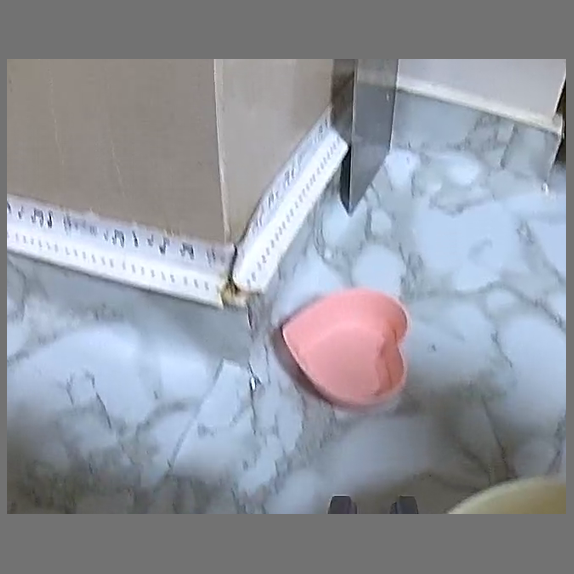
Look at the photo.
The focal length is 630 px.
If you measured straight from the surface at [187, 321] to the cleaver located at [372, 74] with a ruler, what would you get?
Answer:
About 20.6 cm.
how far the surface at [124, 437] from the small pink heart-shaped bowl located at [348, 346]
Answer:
About 13.4 cm.
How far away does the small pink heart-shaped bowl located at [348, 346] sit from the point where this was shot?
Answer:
About 35.8 cm.
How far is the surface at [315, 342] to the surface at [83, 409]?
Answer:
About 13.6 cm.
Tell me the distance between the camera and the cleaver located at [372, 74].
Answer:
About 41.0 cm.
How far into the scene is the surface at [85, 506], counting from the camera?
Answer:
About 29.6 cm.
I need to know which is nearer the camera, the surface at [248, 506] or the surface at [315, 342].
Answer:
The surface at [248, 506].
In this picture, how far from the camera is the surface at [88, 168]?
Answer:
About 31.0 cm.
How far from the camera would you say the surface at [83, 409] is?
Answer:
About 33.6 cm.
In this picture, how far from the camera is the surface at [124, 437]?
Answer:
About 32.4 cm.
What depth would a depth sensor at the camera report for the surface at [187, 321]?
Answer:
About 34.0 cm.
